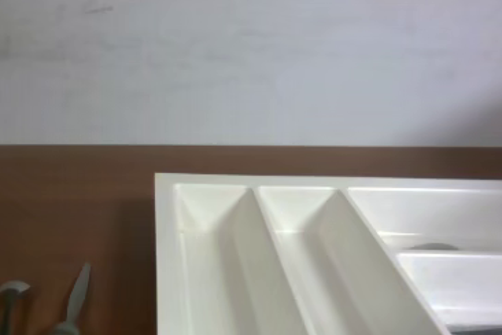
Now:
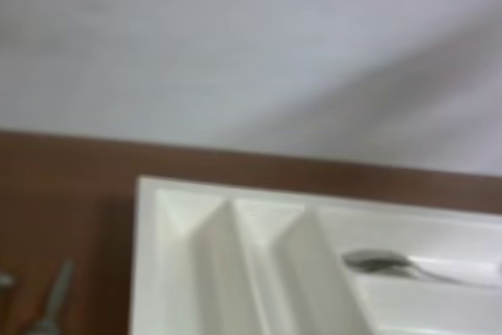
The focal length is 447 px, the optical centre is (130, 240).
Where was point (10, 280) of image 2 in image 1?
[27, 287]
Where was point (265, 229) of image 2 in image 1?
[293, 216]
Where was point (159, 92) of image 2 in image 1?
[170, 91]
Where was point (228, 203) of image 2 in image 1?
[251, 192]
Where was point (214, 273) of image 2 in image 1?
[243, 266]
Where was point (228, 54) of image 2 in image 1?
[237, 44]
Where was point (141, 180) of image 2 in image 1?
[157, 176]
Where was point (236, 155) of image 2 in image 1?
[255, 149]
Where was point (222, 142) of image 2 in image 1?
[239, 136]
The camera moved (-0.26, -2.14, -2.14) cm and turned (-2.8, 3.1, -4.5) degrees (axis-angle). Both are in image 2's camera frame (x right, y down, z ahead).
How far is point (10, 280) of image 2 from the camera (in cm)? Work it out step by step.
Match in image 1: (27, 287)
Lens distortion: small
Without the rotation = (27, 287) rotated by (2.8, -3.1, 4.5) degrees = (-1, 256)
Disparity in y = 256 - 280 = -24 px
Pixels from centre = 256 - 240 = 16 px
Depth = (focal length * move down - pixels from centre * move ahead) / disparity = (447 * (-2.14) - 16 * (-2.14)) / (-24) = (-956.58 - (-34.24)) / (-24) = -922.34 / (-24) = 38.4 cm
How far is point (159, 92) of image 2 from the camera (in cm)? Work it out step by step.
Match in image 1: (170, 91)
Lens distortion: small
Without the rotation = (170, 91) rotated by (2.8, -3.1, 4.5) degrees = (159, 70)
Disparity in y = 70 - 92 = -22 px
Pixels from centre = 70 - 240 = -170 px
Depth = (focal length * move down - pixels from centre * move ahead) / disparity = (447 * (-2.14) - (-170) * (-2.14)) / (-22) = (-956.58 - 363.8) / (-22) = -1320.38 / (-22) = 60.0 cm
